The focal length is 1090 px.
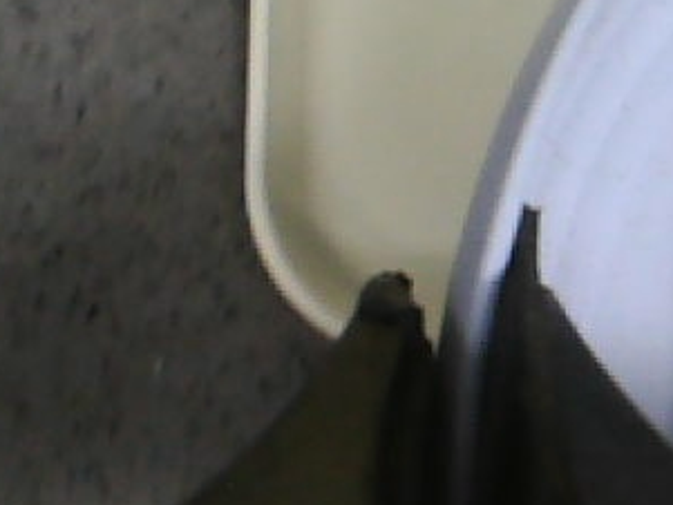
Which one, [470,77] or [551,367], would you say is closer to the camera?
[551,367]

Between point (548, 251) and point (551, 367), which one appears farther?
point (548, 251)

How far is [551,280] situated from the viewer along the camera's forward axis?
14.9cm

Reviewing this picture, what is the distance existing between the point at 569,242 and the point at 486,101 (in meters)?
0.10

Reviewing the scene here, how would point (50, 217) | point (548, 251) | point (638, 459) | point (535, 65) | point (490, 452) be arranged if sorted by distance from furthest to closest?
point (50, 217), point (548, 251), point (535, 65), point (490, 452), point (638, 459)

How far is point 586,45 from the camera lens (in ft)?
0.48

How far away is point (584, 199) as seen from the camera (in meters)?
0.15

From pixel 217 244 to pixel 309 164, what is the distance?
0.03 m

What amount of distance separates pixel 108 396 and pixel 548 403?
13.9 centimetres

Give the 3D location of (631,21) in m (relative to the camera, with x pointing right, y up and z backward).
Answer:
(0.043, 0.033, -0.154)

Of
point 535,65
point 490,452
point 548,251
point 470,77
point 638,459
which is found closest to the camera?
point 638,459

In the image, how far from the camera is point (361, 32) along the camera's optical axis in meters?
0.24

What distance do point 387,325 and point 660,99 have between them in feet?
0.25

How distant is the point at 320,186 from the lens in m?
0.23

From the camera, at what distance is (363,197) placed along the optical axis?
23.3 centimetres

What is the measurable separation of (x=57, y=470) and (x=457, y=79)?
11.2 cm

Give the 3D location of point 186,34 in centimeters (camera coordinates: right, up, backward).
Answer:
(-3.0, 4.4, -22.4)

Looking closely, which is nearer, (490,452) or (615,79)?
(490,452)

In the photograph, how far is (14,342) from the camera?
8.29 inches

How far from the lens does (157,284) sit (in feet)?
0.72

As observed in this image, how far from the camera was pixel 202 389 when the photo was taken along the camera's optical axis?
22.0 centimetres

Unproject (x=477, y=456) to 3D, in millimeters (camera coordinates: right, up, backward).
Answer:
(13, -19, -105)

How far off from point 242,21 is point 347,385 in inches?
5.78
